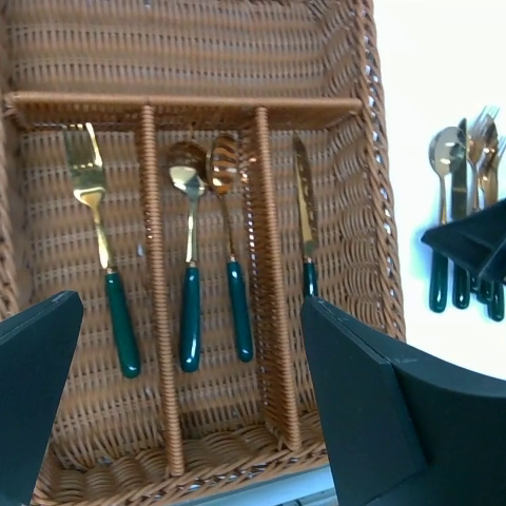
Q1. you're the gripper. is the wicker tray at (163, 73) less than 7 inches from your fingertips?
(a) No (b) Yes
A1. a

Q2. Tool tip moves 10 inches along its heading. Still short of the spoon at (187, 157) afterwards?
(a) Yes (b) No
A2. b

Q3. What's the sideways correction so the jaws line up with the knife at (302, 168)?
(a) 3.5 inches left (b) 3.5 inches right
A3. b

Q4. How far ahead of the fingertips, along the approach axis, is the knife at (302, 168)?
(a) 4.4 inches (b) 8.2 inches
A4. b

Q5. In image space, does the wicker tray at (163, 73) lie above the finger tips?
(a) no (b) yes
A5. b

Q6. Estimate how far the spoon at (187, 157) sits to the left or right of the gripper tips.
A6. 0.4 inches left

